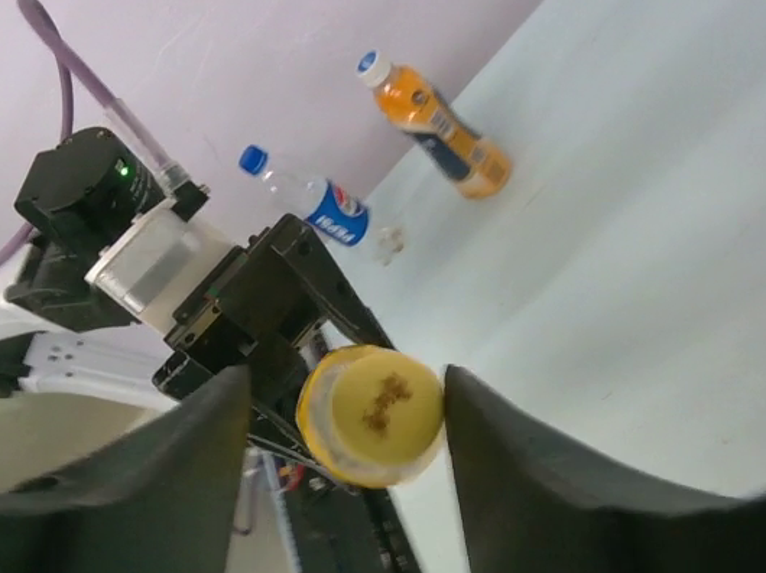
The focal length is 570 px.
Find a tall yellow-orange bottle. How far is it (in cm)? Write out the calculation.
Position in the image: (470, 160)
Edges: (415, 139), (448, 105)
Size in pixels = √((448 − 415)² + (139 − 105)²) = 47 px
Real size ≈ 4.8 cm
Distance = focal length × real size / size in pixels = 570 × 4.8 / 47 = 58.2 cm
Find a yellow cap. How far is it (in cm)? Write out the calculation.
Position in the image: (388, 396)
Edges: (387, 351), (387, 465)
Size in pixels = 465 − 351 = 114 px
Real size ≈ 2.9 cm
Distance = focal length × real size / size in pixels = 570 × 2.9 / 114 = 14.5 cm
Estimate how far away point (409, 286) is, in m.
0.707
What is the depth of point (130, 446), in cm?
9.1
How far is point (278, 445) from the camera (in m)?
0.309
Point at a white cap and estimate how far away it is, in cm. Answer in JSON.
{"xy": [375, 68], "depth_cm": 53.8}
